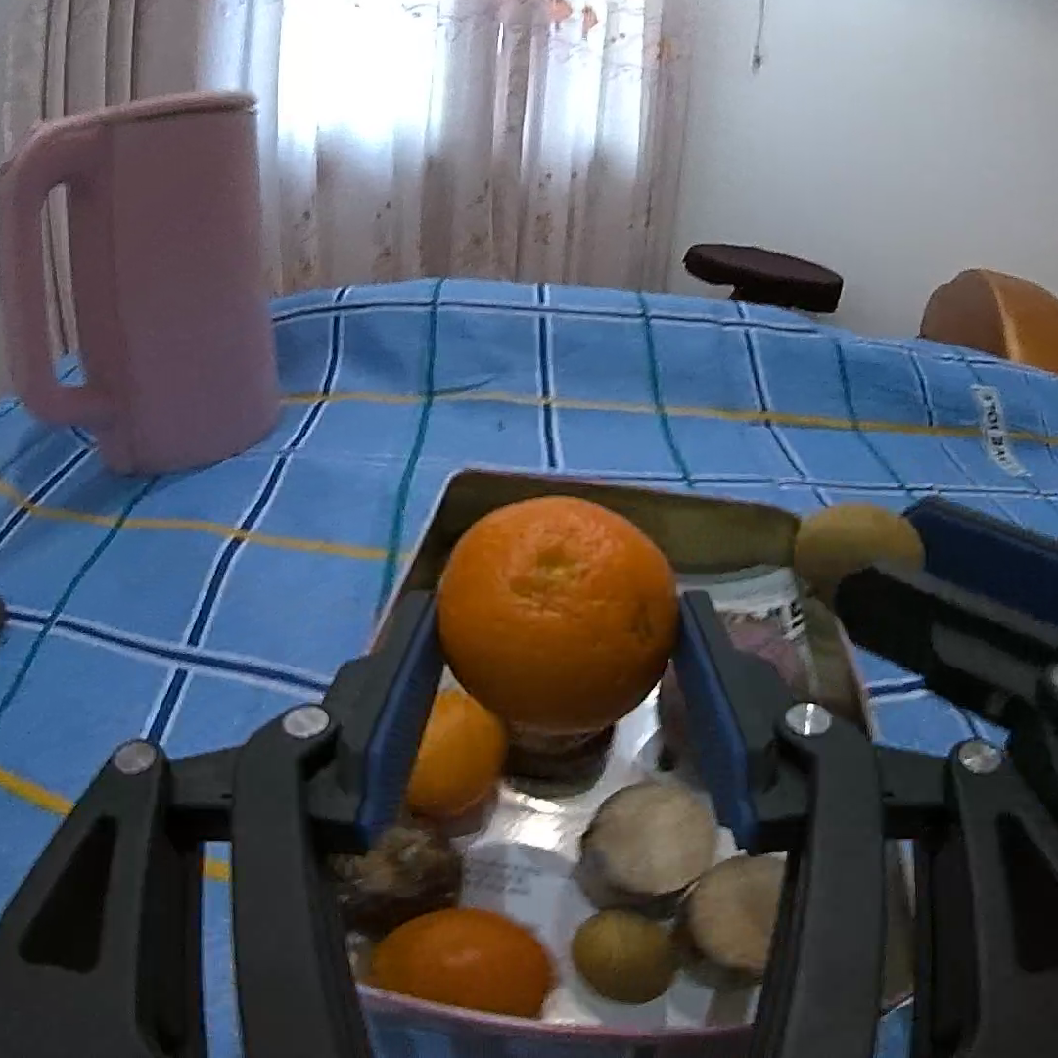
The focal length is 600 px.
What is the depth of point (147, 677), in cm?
17.5
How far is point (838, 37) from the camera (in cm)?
182.8
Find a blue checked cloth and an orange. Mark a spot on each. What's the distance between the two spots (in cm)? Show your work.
Blue checked cloth: pixel (174, 609), depth ≈ 20.8 cm
Orange: pixel (555, 596), depth ≈ 9.9 cm
Gap in the image plane ≈ 16.5 cm
Depth gap = 20.8 - 9.9 = 10.9 cm
Total distance = sqrt(gap in the image plane^2 + depth gap^2) = sqrt(16.5^2 + 10.9^2) = 19.8 cm
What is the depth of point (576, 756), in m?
0.168
